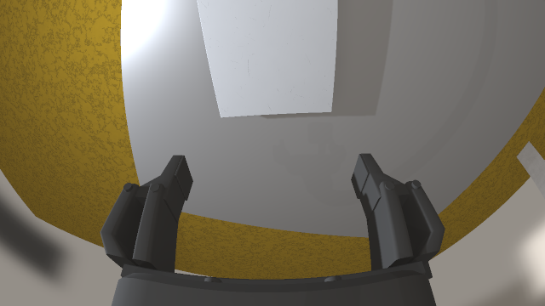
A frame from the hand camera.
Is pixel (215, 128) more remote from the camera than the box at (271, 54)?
Yes
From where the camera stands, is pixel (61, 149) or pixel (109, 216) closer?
pixel (109, 216)
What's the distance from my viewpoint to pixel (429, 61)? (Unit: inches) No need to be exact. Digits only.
14
